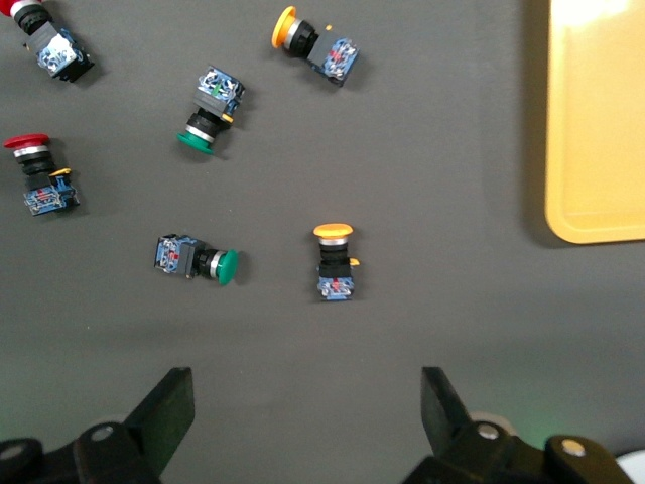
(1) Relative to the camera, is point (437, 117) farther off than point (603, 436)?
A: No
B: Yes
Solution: A
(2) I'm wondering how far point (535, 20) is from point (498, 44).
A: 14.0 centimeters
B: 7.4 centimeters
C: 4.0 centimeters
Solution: C
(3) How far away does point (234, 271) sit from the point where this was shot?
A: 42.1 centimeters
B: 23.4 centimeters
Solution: A
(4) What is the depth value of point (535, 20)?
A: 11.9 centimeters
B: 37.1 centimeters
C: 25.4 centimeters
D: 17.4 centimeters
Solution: B
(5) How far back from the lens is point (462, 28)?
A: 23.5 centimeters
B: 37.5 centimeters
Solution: B
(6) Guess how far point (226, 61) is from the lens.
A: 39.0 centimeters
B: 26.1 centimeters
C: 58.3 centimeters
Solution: A
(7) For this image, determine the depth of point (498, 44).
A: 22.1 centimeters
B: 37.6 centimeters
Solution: B
